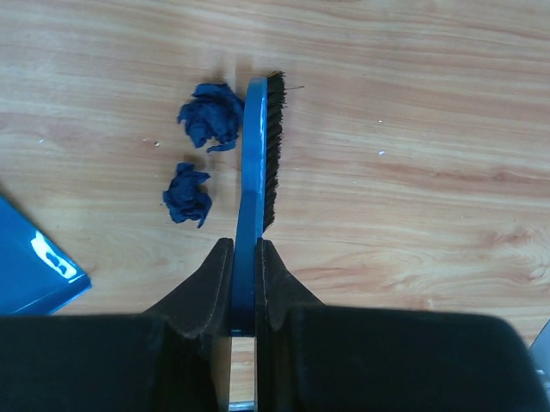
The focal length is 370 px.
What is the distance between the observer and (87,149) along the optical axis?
0.700ft

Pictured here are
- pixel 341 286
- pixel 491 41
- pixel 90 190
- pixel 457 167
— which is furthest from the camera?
pixel 341 286

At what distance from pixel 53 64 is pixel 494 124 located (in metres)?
0.29

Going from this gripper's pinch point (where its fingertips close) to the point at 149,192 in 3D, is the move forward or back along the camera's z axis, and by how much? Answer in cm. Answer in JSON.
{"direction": "forward", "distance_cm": 8.8}

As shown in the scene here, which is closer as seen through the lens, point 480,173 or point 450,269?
point 480,173

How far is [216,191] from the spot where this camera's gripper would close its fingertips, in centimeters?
10.6

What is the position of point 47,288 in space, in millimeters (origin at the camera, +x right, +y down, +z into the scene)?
(-163, 60, 250)

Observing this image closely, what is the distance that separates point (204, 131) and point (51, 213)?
0.12m

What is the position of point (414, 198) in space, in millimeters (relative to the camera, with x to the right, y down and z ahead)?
(106, -6, 292)

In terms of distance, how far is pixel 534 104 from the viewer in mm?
277

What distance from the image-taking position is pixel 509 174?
0.995ft

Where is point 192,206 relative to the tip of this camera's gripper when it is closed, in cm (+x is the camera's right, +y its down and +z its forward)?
(-3.4, -1.7, 8.3)

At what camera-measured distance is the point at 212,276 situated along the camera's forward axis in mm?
101

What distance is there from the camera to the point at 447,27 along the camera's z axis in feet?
0.77

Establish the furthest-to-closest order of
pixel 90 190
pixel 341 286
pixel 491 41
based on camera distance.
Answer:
pixel 341 286 → pixel 491 41 → pixel 90 190

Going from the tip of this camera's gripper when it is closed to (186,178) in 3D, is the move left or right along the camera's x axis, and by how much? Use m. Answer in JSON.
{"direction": "left", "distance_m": 0.036}

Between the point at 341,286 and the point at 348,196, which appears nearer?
the point at 348,196

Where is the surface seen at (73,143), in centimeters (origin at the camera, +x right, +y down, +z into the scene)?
(-12.1, -3.7, 21.0)

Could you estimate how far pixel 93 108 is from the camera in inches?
8.02

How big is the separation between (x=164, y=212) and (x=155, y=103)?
0.242ft

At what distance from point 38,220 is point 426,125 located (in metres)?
0.27

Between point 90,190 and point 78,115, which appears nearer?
point 78,115

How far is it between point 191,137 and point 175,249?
0.09 meters

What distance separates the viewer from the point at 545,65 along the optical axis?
0.26 meters

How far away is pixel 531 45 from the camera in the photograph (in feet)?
0.83

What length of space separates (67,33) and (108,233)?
125mm

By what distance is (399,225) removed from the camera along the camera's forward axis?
0.989 feet
